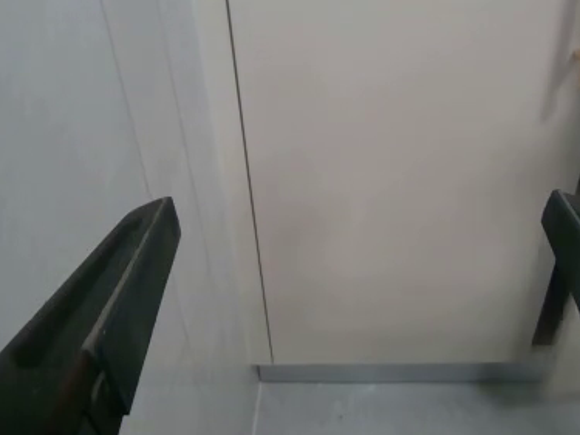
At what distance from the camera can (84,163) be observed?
1.164ft

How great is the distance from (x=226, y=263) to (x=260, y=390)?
1.007ft

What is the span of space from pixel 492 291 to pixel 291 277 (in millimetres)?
310

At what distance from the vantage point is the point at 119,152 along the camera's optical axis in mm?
403

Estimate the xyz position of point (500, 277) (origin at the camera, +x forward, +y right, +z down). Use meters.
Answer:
(0.741, 0.318, 0.091)

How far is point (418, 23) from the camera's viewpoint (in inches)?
21.57

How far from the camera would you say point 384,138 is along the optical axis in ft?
2.045

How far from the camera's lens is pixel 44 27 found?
1.031 ft

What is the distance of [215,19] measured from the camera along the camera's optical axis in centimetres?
55.8

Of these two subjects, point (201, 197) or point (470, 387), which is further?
point (470, 387)

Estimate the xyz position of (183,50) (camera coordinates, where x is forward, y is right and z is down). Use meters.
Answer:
(0.531, -0.108, -0.170)

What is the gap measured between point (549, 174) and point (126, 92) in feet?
1.719

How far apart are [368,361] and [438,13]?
55.7cm

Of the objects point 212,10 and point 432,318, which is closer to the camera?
point 212,10

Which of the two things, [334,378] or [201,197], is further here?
[334,378]

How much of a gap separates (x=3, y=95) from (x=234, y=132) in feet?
1.178

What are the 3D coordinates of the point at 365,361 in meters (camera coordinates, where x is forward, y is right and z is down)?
(0.847, 0.129, 0.245)

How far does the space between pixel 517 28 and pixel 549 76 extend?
7.3cm

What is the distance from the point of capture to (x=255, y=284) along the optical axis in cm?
76.0

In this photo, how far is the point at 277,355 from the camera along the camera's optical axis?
843 mm

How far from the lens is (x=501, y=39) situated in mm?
552
